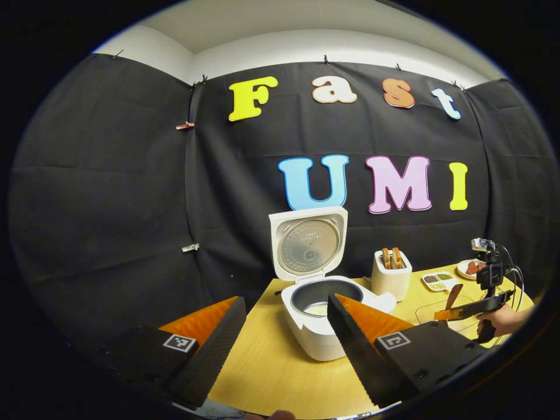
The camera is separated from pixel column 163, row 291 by 64.0 cm.
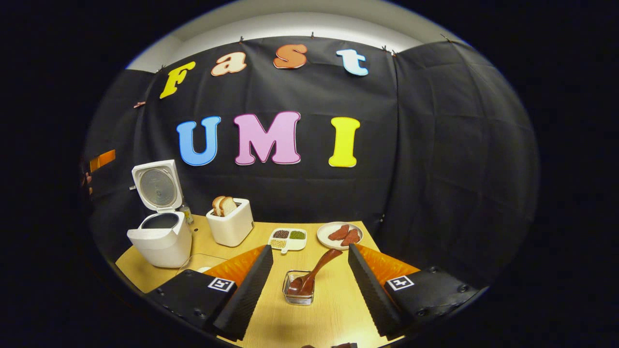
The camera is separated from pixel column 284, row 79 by 70.1 cm.
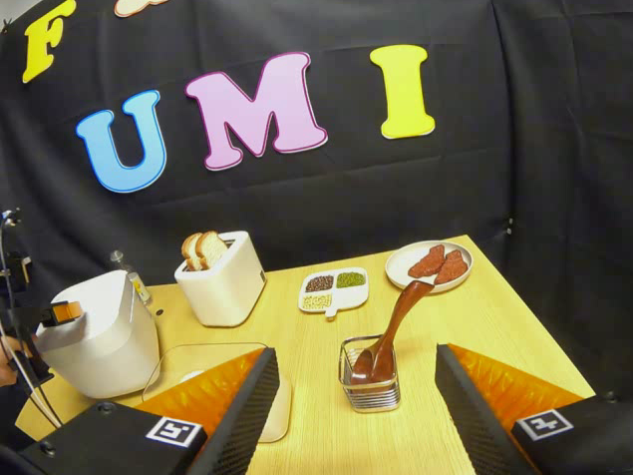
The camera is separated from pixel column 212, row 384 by 11.4 cm.
